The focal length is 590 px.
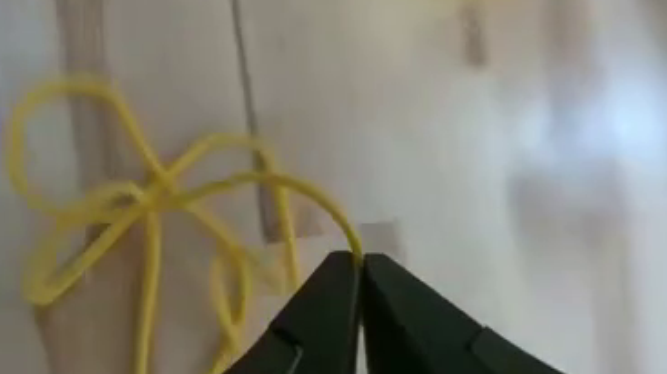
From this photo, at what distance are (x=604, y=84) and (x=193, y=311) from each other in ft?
0.57

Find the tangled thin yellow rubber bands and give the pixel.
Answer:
(146, 215)

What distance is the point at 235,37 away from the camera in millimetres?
157

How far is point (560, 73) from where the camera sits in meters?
0.21

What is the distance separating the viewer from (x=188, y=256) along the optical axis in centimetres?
14.7

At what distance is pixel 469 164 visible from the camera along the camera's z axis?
0.630ft

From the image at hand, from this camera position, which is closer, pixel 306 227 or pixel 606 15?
pixel 306 227

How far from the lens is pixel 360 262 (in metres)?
0.10

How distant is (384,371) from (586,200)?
6.00 inches

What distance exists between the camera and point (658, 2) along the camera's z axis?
24.6cm

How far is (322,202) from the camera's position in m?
0.17

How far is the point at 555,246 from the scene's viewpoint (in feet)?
0.68

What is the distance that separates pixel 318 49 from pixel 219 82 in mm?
32

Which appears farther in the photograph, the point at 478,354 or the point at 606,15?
the point at 606,15

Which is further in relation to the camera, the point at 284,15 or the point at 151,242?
the point at 284,15

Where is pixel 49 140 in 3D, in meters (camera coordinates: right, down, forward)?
(-0.065, -0.011, 0.134)

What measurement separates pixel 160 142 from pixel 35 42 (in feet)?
0.12

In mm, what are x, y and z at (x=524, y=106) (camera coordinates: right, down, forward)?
(65, -28, 205)
